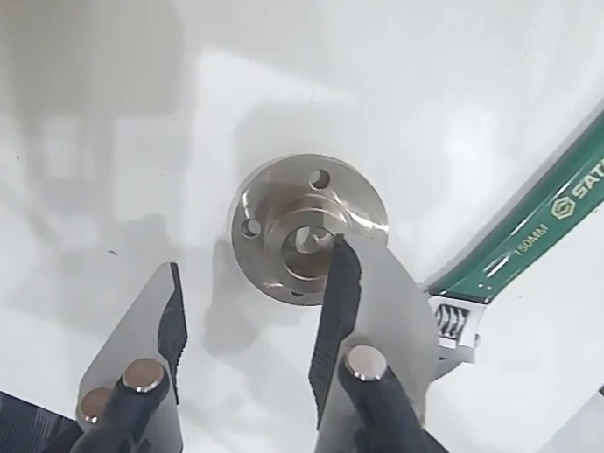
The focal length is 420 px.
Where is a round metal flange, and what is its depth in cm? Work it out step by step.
Location: (312, 225)
Opposite edges: (246, 276), (357, 171)
Span in the image = sqrt((357 - 246)^2 + (276 - 171)^2) = 153 px
Real span ≈ 5.6 cm
Distance = focal length * real span / span in the image = 420 * 5.6 / 153 = 15.4 cm
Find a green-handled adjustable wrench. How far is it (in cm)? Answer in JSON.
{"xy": [582, 193], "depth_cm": 13.1}
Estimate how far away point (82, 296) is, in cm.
17.9
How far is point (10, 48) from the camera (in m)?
0.142
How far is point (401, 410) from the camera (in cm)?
7.6
